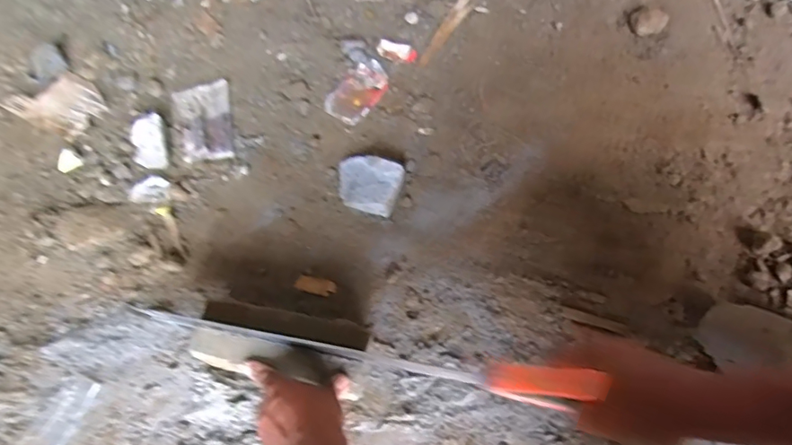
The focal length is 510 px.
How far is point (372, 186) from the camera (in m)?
0.737
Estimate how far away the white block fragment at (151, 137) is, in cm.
80.5
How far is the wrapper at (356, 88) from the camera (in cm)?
84.8
